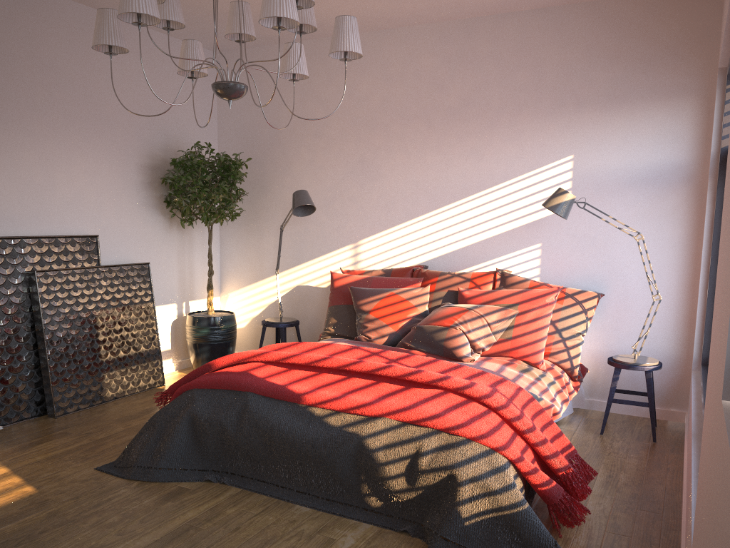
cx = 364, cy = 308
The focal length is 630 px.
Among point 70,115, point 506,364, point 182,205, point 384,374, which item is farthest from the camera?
point 182,205

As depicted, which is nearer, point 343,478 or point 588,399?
point 343,478

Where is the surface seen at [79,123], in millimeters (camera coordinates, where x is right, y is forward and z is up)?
(-2111, 4667, 1366)

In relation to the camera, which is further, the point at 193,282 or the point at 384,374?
the point at 193,282

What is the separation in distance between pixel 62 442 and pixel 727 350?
3807 mm

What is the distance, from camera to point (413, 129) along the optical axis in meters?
5.11

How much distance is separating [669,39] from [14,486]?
15.7 ft

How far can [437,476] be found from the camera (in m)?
2.74

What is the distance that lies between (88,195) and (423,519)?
3.56 meters

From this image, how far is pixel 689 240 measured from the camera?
4.30 meters

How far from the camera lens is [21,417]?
426 centimetres

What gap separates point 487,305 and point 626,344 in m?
1.10

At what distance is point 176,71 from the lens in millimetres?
5484

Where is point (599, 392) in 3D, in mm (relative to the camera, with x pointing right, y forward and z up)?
(1739, 4688, -624)

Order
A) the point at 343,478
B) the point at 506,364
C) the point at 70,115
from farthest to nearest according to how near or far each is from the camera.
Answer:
the point at 70,115
the point at 506,364
the point at 343,478

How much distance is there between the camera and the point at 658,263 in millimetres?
4404

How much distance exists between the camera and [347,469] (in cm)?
299

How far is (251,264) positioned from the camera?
6.01m

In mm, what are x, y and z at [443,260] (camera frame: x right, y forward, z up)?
(639, 5122, 389)

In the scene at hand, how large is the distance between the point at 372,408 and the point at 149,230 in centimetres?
319

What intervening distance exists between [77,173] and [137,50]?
1.19 metres

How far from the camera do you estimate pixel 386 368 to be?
3.23 m

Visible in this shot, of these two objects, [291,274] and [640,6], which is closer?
[640,6]
